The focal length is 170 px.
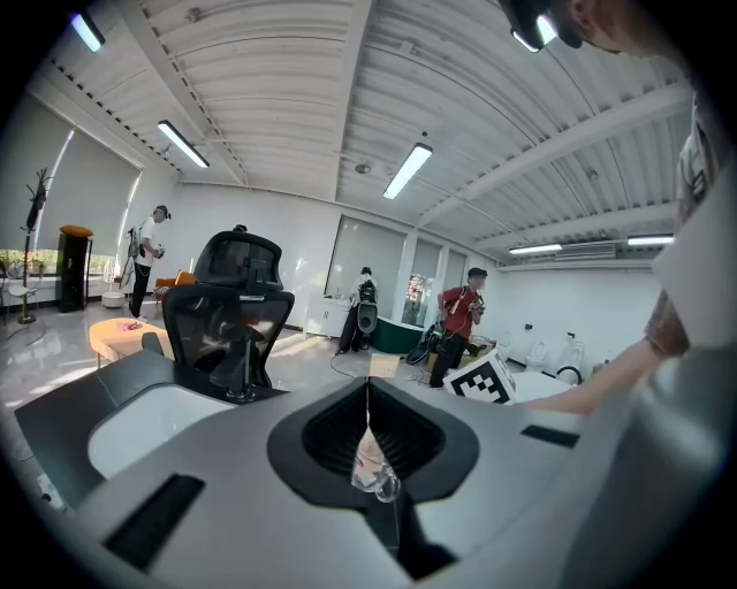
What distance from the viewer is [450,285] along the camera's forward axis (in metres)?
4.20

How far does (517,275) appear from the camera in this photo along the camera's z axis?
3.94 metres

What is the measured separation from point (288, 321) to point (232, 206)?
2680 millimetres

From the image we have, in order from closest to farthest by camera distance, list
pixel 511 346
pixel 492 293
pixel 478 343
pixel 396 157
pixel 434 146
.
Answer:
pixel 434 146 → pixel 396 157 → pixel 478 343 → pixel 511 346 → pixel 492 293

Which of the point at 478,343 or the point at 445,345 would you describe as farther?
the point at 478,343

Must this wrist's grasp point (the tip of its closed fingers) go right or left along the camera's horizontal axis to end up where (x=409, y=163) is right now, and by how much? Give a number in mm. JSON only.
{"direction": "right", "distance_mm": 445}

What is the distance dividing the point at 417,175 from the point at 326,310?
264.8 centimetres

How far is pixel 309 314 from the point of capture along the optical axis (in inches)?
117.05

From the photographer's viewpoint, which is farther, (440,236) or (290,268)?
(440,236)

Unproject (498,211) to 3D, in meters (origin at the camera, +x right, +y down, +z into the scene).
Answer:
(2.263, -1.461, 2.461)

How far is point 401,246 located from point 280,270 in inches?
105.77

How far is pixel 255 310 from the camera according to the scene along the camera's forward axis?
0.57 m

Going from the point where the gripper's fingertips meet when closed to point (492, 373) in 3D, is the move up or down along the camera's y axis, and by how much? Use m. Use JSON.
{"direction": "down", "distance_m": 0.037}

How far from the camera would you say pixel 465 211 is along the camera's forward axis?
2.82m

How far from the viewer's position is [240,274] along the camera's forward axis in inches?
19.41

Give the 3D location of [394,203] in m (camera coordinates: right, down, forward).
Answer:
(0.512, -1.829, 3.219)

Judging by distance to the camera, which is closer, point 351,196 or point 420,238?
point 351,196

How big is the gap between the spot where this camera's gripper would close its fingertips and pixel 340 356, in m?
2.71

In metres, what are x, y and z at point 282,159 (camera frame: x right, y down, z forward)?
(-1.397, -2.198, 2.231)

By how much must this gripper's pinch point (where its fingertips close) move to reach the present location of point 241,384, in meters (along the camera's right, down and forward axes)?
(-0.328, 0.175, 0.239)

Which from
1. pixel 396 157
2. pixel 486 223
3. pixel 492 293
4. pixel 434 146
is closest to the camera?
pixel 434 146

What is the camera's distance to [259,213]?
117.08 inches

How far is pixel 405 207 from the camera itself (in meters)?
3.31

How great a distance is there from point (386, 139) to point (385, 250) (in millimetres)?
2334

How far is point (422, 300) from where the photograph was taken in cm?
414.3

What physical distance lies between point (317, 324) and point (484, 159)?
3.51 m

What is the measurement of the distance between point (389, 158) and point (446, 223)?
6.977 ft
